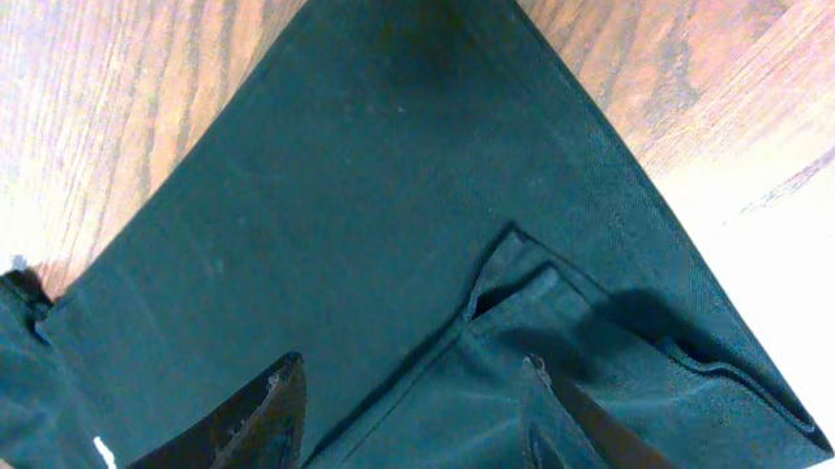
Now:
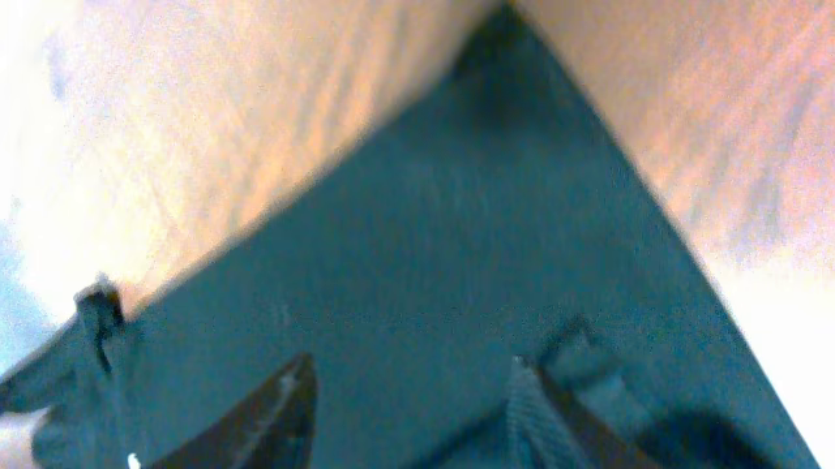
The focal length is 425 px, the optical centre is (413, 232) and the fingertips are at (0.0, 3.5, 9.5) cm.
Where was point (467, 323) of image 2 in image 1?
[402, 242]
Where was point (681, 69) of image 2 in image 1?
out of view
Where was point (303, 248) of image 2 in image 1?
[225, 195]
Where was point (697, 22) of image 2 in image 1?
out of view
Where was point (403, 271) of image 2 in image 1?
[331, 200]
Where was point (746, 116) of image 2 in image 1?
out of view
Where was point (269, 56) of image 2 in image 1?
out of view
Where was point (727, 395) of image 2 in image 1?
[661, 274]
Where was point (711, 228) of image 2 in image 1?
[625, 98]
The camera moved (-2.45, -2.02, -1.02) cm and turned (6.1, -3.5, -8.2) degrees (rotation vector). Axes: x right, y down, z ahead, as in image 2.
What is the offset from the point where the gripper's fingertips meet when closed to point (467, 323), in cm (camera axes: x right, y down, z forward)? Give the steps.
In image 1: (402, 242)
Lens distortion: small
With the camera's turn undone = (402, 242) rotated by (-6.1, 3.5, 8.2) degrees = (423, 288)
Disparity in x = 423 − 467 = -44 px
Pixels from centre = 423 − 413 = 10 px
Depth = (focal length × move right − pixels from centre × move ahead) / disparity = (425 × (-2.45) − 10 × (-1.02)) / (-44) = (-1041.25 − (-10.2)) / (-44) = -1031.05 / (-44) = 23.4 cm
Right of the camera = (x − centre x) × depth / focal length = (467 − 413) × 23.4 / 425 = 3.0 cm
Down from the camera = (y − centre y) × depth / focal length = (323 − 232) × 23.4 / 425 = 5.0 cm
From the fingertips = (right, down, depth) − fingertips = (3.0, 5.0, 23.4) − (0.0, 3.5, 9.5) = (3.0, 1.5, 13.9) cm
Would closing now pinch that exact spot? no
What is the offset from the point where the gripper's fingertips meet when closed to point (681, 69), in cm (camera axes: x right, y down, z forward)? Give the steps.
In image 1: out of view, so can't triangulate
Depth by eye ≈ 18.0 cm
Right of the camera ≈ 11.5 cm
Down from the camera ≈ -7.0 cm
From the fingertips = (right, down, depth) − fingertips = (11.5, -7.0, 18.0) − (0.0, 3.5, 9.5) = (11.5, -10.5, 8.5) cm
Would closing now pinch that exact spot? no
